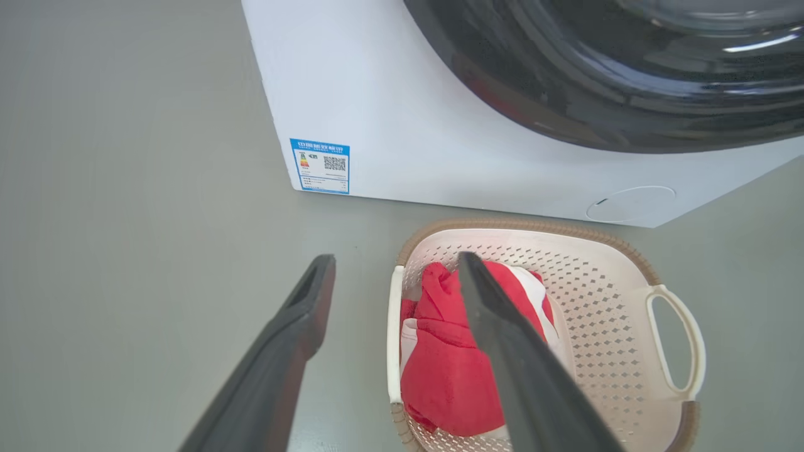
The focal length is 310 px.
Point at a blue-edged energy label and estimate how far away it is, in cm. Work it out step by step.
Position in the image: (320, 166)
Edge pixels: (296, 164), (350, 169)
Size in pixels = sqrt((350 - 296)^2 + (169 - 164)^2) = 54 px
Physical size ≈ 7.5 cm
Depth = focal length * physical size / size in pixels = 310 * 7.5 / 54 = 43.1 cm
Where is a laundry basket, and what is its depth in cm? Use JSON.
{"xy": [596, 301], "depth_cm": 38.3}
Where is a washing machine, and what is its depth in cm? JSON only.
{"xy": [409, 126], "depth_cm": 33.1}
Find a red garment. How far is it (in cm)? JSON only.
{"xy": [440, 370], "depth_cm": 34.3}
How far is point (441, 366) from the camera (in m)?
0.345
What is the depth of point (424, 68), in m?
0.266
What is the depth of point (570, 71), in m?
0.219
